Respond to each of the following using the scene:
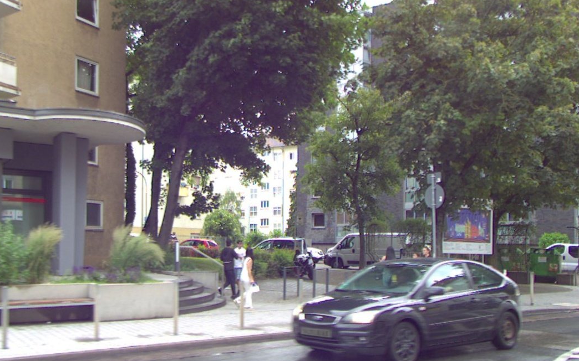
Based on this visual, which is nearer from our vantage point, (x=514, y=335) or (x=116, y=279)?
(x=514, y=335)

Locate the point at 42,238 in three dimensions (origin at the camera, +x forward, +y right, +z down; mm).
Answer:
(11012, -5289, 1174)

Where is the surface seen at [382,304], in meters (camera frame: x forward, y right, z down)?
(7.77, 1.27, 1.68)

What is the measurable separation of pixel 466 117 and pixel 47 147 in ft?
41.2

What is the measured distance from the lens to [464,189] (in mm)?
18873

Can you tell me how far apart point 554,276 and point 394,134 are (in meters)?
13.2

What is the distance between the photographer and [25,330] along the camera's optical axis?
349 inches

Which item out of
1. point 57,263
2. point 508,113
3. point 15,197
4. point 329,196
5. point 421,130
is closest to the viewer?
point 57,263

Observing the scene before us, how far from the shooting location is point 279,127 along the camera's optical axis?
22.5 metres

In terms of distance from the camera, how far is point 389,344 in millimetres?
7624

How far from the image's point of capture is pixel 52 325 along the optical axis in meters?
9.52

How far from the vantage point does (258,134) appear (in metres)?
26.7

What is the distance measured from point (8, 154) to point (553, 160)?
72.0 feet

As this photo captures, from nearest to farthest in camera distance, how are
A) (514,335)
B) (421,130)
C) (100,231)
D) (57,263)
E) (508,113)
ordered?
1. (514,335)
2. (57,263)
3. (421,130)
4. (508,113)
5. (100,231)

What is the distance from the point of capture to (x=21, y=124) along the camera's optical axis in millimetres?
13716

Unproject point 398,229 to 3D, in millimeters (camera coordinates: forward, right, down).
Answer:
(32050, 6002, 2735)

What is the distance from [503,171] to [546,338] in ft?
33.9

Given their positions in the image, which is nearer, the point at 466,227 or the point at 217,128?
the point at 466,227

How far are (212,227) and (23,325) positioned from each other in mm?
42277

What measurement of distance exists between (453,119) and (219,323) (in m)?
10.2

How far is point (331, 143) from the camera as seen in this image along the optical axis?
100 feet

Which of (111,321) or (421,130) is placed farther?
(421,130)

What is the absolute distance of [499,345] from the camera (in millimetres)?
9167
